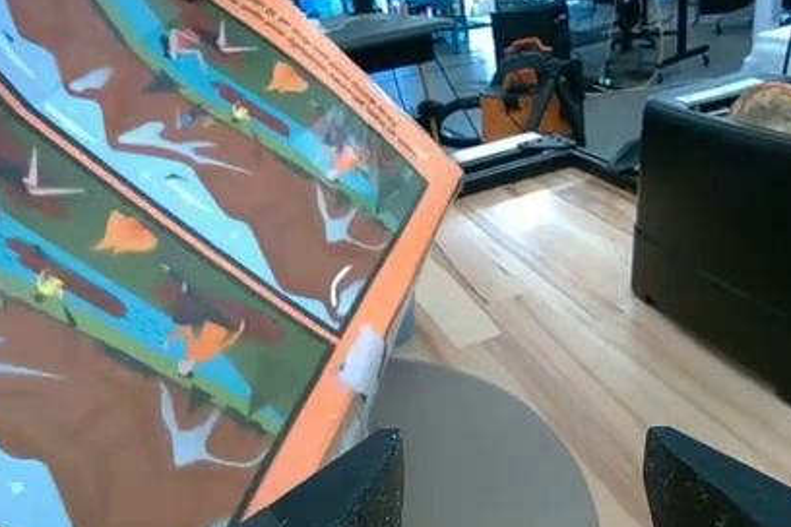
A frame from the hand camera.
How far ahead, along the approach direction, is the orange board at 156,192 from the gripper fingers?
13.0 cm
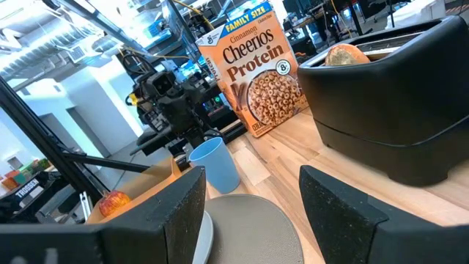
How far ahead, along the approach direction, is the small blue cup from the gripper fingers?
32.6 cm
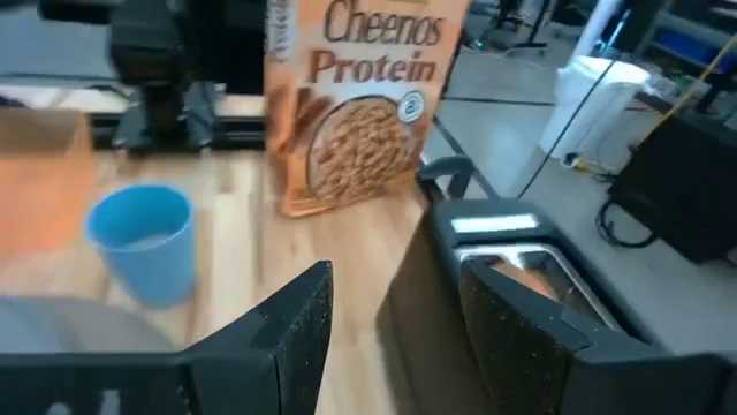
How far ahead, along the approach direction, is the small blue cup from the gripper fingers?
22.2 cm
